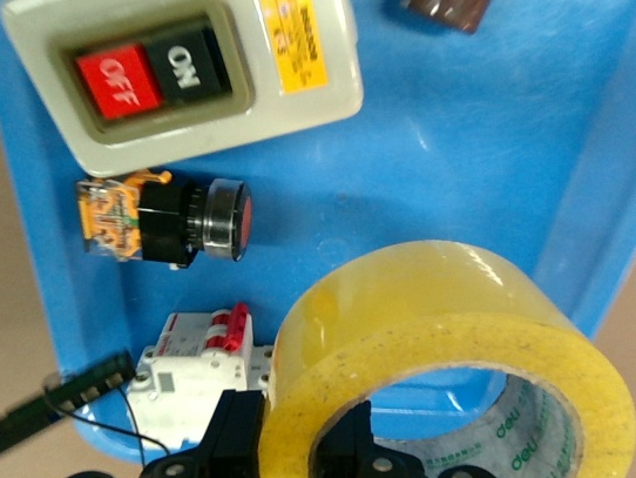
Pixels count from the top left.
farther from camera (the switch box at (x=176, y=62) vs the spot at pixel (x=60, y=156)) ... the spot at pixel (x=60, y=156)
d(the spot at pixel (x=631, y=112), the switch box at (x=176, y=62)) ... 17.9 centimeters
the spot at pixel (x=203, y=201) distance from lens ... 18.8 centimeters
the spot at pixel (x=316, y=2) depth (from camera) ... 13.1 centimeters
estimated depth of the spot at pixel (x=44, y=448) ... 29.8 centimeters
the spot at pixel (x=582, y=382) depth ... 10.5 centimeters
